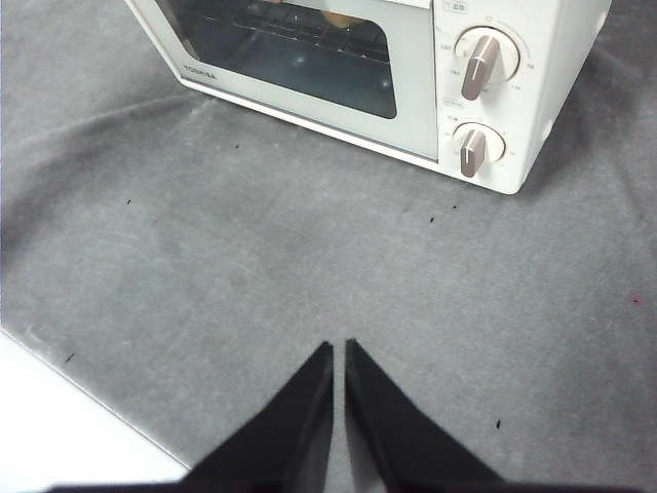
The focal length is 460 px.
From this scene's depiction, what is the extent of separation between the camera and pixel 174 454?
0.345 m

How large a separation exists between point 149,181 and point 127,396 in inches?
8.44

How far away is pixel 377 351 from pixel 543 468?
5.10 inches

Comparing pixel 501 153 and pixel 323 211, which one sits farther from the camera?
pixel 323 211

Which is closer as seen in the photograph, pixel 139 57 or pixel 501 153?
pixel 501 153

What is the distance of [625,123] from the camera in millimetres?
393

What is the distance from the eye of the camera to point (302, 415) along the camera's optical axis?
8.3 centimetres

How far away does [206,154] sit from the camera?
47.5 cm

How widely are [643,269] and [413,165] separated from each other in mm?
195

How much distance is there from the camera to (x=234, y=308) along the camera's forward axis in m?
0.390

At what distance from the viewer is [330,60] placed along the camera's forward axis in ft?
1.150

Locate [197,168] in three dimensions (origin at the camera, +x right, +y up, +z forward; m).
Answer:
(-0.141, 0.077, 0.469)

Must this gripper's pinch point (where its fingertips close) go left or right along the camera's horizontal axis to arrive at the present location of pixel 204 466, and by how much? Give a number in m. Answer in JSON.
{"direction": "left", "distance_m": 0.021}

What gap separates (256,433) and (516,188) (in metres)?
0.315

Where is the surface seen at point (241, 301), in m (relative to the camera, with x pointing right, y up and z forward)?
(-0.080, -0.048, 0.391)

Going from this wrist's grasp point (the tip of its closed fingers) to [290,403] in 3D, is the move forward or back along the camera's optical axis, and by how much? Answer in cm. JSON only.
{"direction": "back", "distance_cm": 3.5}

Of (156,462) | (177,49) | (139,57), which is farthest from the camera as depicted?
(139,57)

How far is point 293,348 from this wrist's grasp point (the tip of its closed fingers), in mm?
249

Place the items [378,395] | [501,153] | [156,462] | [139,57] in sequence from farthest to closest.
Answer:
[139,57] > [156,462] > [501,153] > [378,395]

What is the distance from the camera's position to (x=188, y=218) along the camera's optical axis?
0.443m

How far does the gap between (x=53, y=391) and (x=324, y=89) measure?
33.8cm

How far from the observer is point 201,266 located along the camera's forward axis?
0.416 m

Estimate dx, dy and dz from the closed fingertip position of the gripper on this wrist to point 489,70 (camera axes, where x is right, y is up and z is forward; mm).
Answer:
(82, 124, 129)

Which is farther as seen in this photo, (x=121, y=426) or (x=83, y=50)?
(x=83, y=50)

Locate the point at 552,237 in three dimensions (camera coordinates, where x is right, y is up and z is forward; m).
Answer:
(0.168, 0.006, 0.361)

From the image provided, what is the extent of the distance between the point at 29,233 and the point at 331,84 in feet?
1.133

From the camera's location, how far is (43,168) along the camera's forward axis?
20.24 inches
